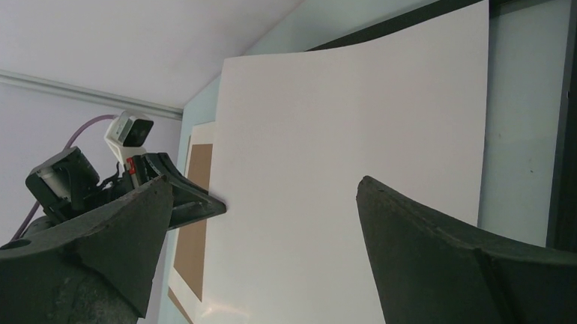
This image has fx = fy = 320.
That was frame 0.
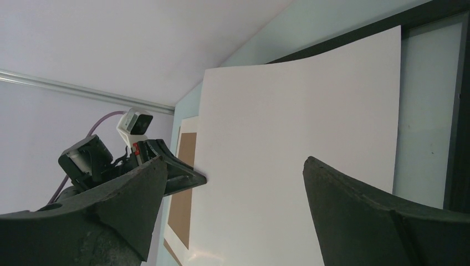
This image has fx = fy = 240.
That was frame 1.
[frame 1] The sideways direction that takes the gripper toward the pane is right.
